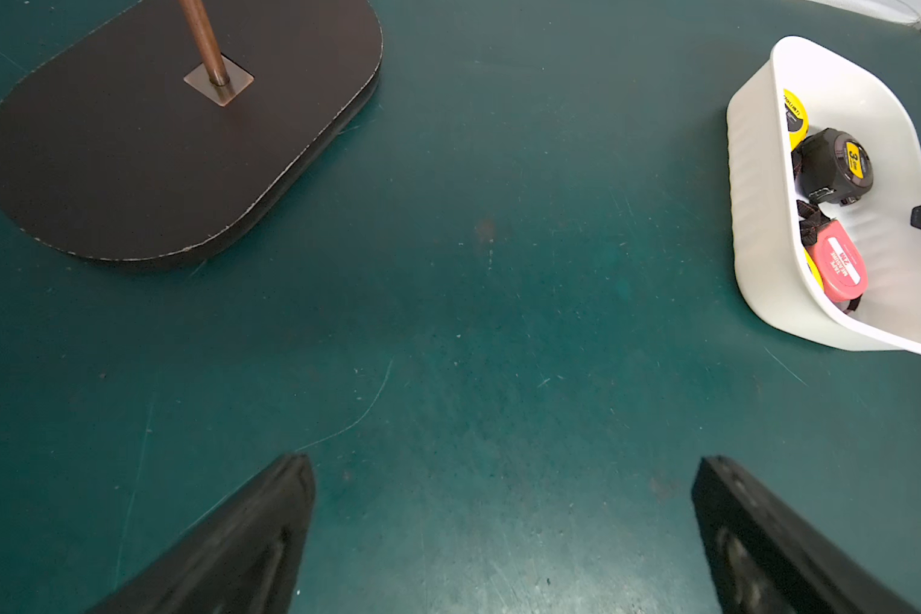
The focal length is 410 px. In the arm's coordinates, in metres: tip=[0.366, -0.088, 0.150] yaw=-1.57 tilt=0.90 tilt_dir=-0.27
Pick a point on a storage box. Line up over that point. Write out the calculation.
Storage box: at (754, 227)
Going straight down, the gripper lands at: (423, 450)
Error right in the picture: about 0.233 m
Error up in the picture: about 0.142 m
Picture right, in the arm's axes = (cos(yaw), sin(yaw)) = (cos(-1.57), sin(-1.57)) = (0.001, -1.000)
Picture up, in the arm's axes = (-sin(yaw), cos(yaw)) = (1.000, 0.001)
Move = error right * picture right + error up * picture up = 0.233 * (0.001, -1.000) + 0.142 * (1.000, 0.001) = (0.142, -0.233) m
Target = tip + move = (0.366, -0.088) + (0.142, -0.233) = (0.508, -0.321) m
Distance to move = sqrt(0.142^2 + (-0.233)^2) = 0.273 m
Lined up before the move (within 0.02 m)? 0.273 >= 0.02, so no
